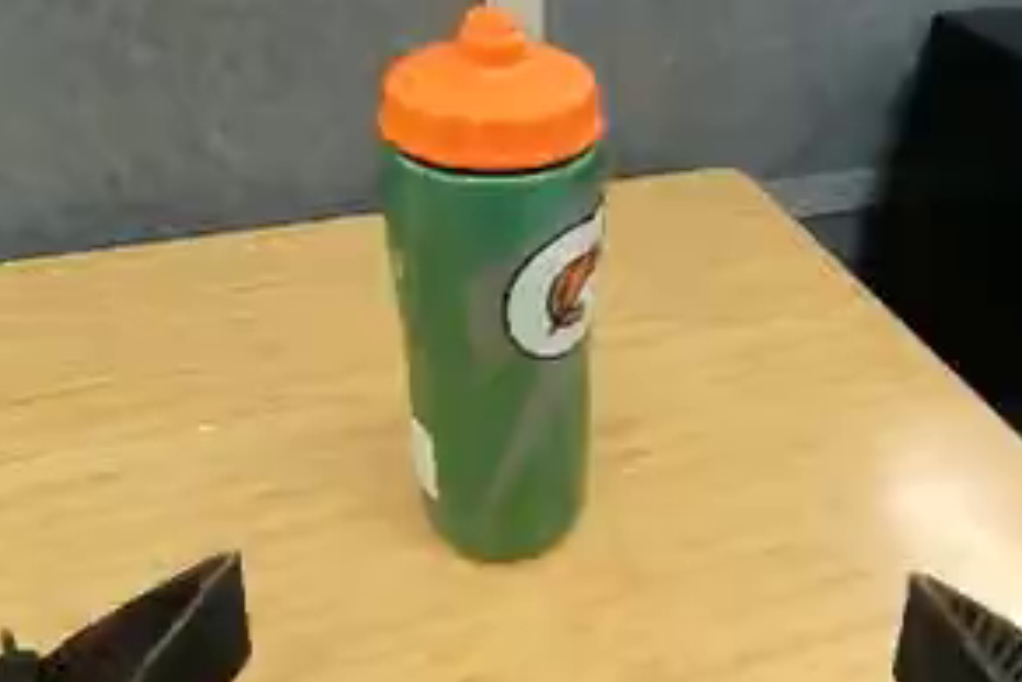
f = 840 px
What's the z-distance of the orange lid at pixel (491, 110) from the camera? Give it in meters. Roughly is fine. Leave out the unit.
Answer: 0.25
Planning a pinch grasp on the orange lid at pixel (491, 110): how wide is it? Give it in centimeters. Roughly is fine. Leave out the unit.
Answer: 6
